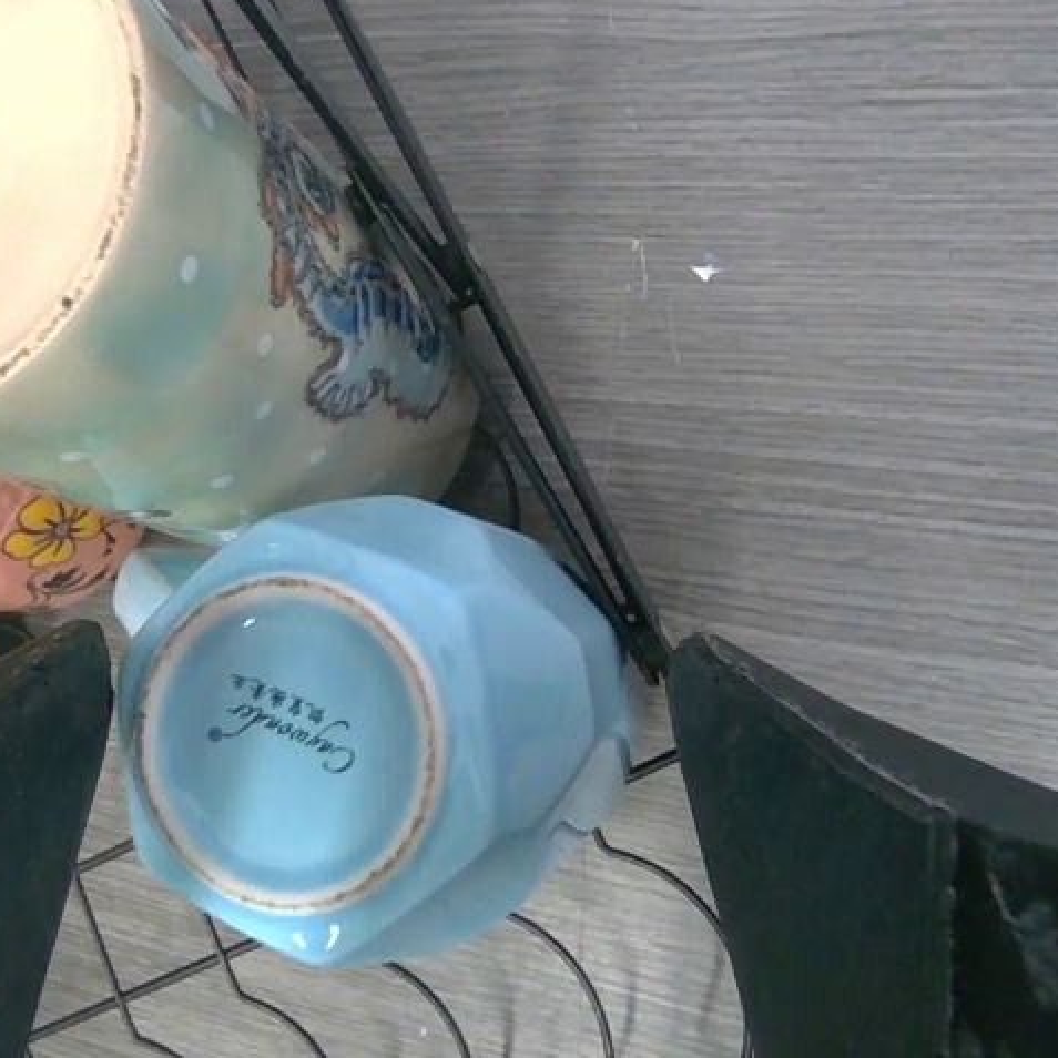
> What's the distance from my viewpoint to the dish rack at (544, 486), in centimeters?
~24.8 centimeters.
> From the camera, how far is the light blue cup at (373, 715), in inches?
~5.2 inches.
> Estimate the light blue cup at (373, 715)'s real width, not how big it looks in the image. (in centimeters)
~8.1 centimeters.
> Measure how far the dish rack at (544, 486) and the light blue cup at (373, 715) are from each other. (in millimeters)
~128 millimeters.
